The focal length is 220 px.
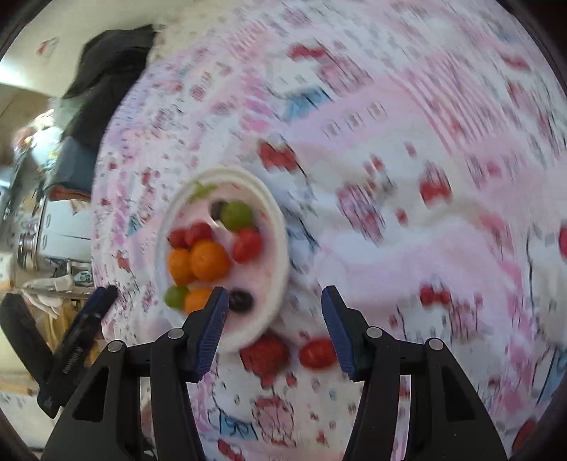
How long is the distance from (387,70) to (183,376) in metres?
0.261

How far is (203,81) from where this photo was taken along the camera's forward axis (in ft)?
1.007

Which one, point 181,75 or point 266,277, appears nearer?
point 266,277

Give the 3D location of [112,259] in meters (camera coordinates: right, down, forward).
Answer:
(-0.317, 0.046, 0.338)

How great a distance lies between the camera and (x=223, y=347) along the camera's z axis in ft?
0.622

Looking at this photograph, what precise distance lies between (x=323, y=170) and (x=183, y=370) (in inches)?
6.64

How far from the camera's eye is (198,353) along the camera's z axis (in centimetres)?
7.0

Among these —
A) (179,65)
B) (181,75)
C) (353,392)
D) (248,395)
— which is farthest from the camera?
(179,65)

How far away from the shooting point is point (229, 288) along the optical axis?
226 mm

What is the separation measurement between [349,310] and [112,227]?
440 mm

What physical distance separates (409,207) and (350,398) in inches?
6.20

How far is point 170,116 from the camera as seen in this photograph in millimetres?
337

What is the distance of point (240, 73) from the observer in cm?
25.8

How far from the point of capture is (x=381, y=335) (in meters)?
0.071

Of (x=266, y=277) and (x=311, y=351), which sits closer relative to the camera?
(x=311, y=351)

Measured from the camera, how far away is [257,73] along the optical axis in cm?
23.5

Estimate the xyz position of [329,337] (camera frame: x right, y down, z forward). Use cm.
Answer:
(4.4, 8.1, 15.9)
